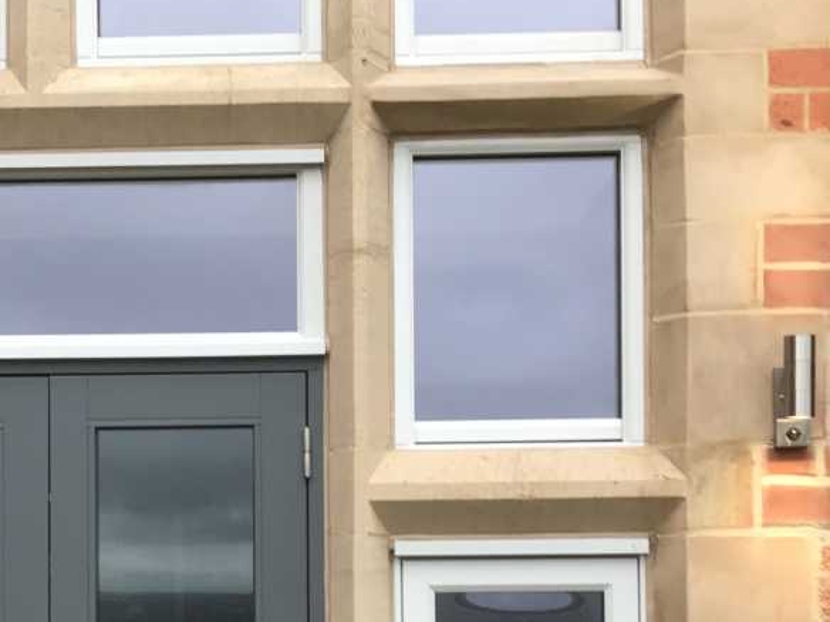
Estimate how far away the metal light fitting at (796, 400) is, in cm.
359.0
